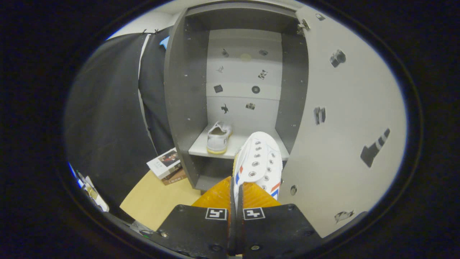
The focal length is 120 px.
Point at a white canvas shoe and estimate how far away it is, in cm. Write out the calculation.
Pixel: (219, 132)
Endpoints: (207, 134), (228, 140)
Size in the image = sqrt((228 - 207)^2 + (140 - 134)^2) = 22 px
Actual size: about 6.7 cm
Depth = focal length * actual size / size in the image = 120 * 6.7 / 22 = 36.5 cm
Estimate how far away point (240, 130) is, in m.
0.55
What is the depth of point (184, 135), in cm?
34.7
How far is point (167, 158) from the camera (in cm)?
62.6
